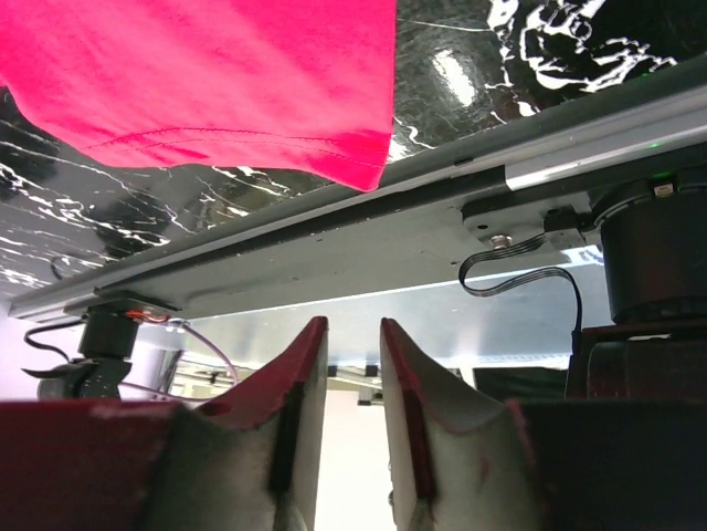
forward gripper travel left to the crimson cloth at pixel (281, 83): 8.8 centimetres.
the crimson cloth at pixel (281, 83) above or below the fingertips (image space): Above.
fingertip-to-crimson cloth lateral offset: Left 2.9 centimetres.
